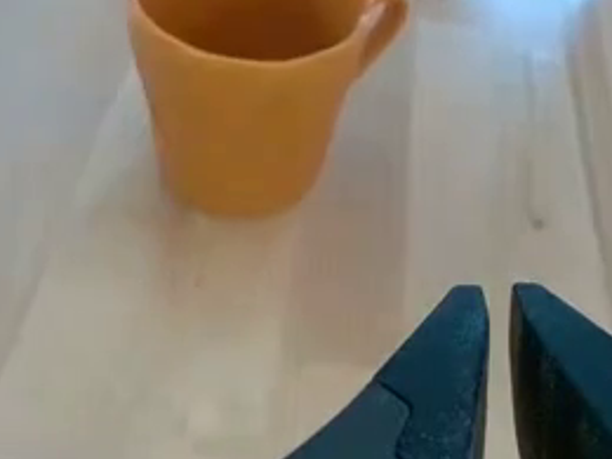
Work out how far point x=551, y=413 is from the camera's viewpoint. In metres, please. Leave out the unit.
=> 0.08
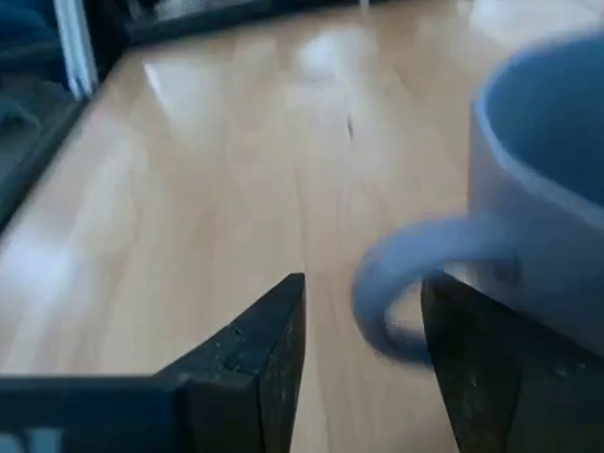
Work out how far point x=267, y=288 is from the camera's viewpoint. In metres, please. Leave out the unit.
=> 0.19
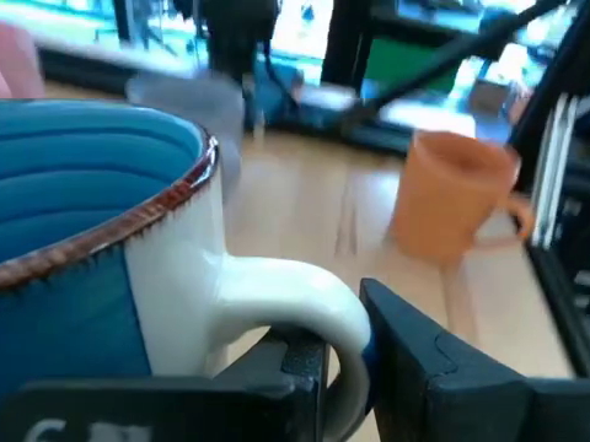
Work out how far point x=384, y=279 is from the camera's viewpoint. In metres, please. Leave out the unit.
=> 0.34
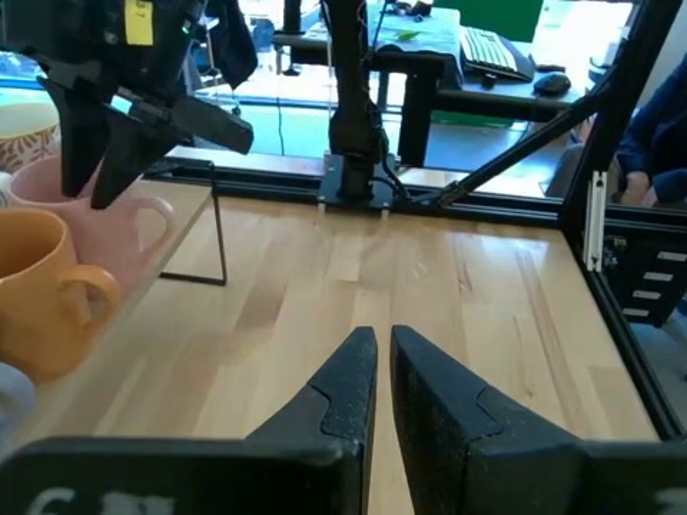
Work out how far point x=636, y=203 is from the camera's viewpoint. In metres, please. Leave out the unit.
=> 1.36
